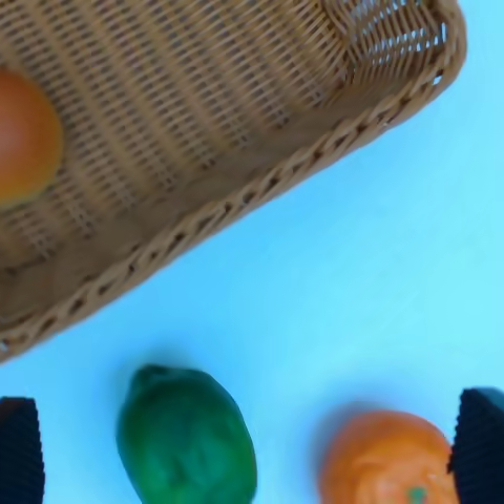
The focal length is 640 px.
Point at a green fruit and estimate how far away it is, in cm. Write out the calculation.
Pixel: (186, 440)
Opposite edges: (117, 434), (249, 434)
Apparent span = 249 − 117 = 132 px
Actual span ≈ 6.0 cm
Distance = focal length × actual span / apparent span = 640 × 6.0 / 132 = 29.1 cm
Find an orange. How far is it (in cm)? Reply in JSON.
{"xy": [384, 461], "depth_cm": 30.0}
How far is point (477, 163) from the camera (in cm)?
36.8
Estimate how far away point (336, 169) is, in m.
0.350
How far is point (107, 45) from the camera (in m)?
0.322
